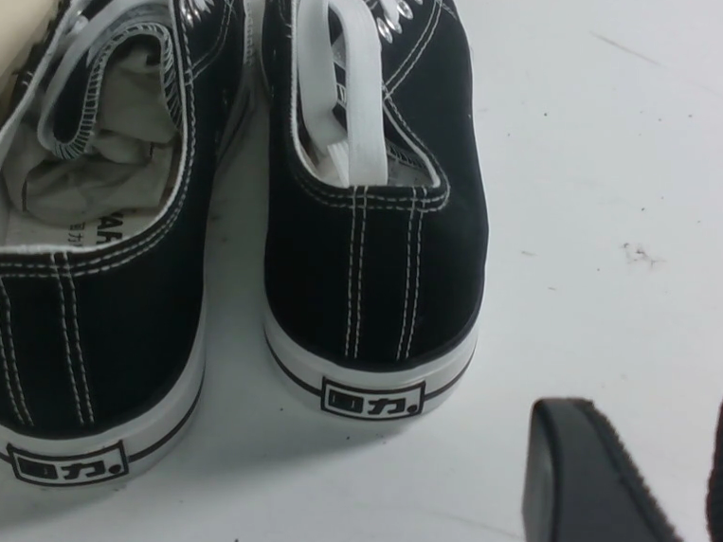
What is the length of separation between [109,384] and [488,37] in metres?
0.274

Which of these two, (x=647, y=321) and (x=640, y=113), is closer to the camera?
(x=647, y=321)

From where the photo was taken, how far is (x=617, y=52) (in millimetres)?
415

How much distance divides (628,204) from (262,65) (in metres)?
0.152

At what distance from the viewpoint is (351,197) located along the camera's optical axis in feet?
0.739

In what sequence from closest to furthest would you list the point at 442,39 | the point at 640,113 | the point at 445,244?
the point at 445,244 < the point at 442,39 < the point at 640,113

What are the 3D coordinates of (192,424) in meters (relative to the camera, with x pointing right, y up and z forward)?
(-0.053, -0.049, 0.269)

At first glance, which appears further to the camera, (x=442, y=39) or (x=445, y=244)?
(x=442, y=39)

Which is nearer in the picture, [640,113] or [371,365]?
[371,365]

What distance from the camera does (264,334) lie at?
0.285 meters

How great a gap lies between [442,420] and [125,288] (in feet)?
0.362

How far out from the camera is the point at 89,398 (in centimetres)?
22.9

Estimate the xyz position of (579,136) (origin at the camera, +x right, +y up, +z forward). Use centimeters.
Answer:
(9.2, 5.7, 37.0)

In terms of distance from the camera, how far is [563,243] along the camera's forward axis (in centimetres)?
32.6

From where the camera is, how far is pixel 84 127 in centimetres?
27.5

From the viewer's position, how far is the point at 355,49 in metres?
0.249

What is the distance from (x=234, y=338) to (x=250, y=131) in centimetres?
10.3

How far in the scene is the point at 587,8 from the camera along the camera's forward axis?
1.451 feet

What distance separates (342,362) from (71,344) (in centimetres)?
7.7

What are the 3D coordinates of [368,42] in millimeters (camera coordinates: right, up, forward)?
(2, 67, 252)

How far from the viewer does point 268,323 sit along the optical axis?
10.76 inches

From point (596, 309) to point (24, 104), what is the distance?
0.657 feet

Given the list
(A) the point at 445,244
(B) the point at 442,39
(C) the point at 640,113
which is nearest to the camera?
(A) the point at 445,244
